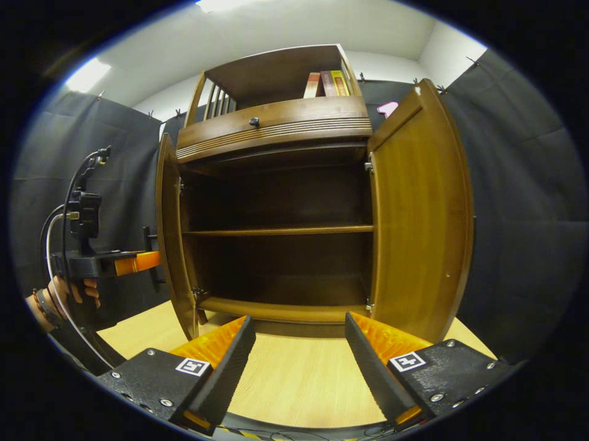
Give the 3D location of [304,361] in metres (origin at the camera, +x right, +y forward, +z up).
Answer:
(0.028, 0.389, -0.416)

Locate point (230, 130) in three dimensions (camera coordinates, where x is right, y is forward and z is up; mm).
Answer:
(-178, 483, 290)

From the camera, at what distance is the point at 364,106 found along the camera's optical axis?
40.5 cm

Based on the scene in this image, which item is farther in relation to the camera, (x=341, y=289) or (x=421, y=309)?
(x=341, y=289)

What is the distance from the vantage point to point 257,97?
87.7cm

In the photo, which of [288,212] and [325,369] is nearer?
[325,369]

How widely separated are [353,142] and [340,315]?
0.527 meters

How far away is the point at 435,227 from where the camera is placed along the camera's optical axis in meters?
0.182

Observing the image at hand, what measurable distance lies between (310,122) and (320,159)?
0.185m

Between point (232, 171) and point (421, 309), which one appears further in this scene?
point (232, 171)

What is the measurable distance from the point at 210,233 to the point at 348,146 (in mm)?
464

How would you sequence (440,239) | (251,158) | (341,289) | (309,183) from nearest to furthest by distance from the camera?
1. (440,239)
2. (251,158)
3. (341,289)
4. (309,183)

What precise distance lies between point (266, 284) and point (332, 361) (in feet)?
1.570

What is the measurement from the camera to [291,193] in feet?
2.837

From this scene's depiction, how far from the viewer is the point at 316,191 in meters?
0.841

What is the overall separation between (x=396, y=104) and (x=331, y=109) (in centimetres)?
77.9

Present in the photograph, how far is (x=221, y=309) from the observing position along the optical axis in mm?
545

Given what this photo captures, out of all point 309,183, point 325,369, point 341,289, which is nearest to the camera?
point 325,369

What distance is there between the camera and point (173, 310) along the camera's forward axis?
26.23 inches

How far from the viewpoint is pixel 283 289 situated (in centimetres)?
72.8

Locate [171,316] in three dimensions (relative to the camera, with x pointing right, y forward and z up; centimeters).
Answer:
(-50.9, 60.3, -45.1)

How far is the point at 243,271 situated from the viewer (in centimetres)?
93.2

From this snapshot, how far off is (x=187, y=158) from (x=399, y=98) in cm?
117.7
